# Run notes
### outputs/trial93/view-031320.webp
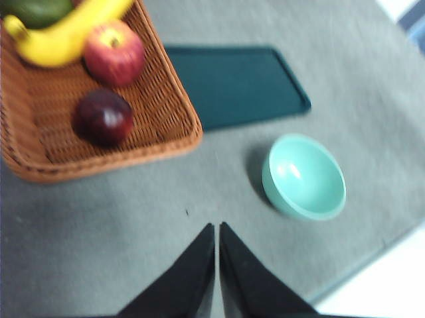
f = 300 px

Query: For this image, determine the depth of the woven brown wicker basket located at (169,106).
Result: 0.377 m
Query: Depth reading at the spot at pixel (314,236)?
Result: 0.427 m
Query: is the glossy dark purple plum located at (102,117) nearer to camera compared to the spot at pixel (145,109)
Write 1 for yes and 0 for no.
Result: 1
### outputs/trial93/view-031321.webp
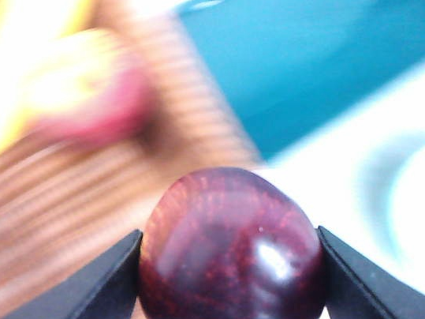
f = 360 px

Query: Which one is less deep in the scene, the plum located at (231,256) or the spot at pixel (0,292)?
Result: the plum located at (231,256)
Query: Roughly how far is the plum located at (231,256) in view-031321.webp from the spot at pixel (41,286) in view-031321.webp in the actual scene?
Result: 0.206 m
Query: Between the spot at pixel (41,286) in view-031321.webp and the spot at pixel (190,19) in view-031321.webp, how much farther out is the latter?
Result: 0.058 m
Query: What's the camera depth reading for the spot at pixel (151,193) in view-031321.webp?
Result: 0.271 m
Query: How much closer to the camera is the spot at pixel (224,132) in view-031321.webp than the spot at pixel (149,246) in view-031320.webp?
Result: 0.101 m
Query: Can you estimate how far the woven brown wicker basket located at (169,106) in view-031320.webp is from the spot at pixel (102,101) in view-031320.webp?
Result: 0.088 m
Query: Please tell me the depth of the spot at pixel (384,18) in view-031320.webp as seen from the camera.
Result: 0.917 m
